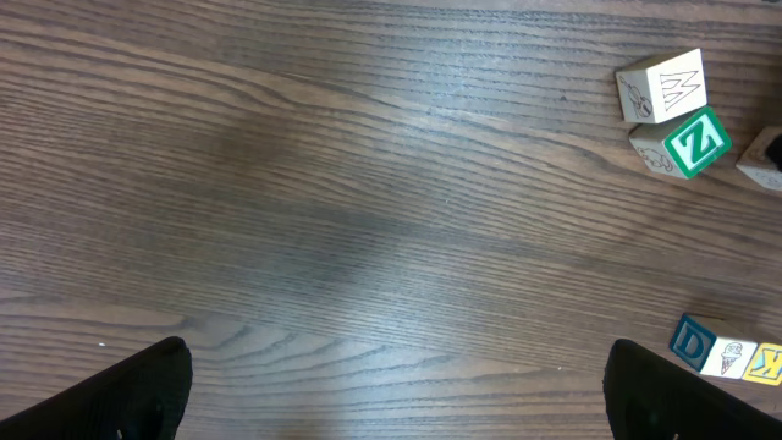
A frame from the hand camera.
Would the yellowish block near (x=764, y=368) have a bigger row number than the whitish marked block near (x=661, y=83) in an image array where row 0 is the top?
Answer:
yes
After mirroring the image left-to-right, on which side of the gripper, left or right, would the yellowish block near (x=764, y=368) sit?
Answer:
left
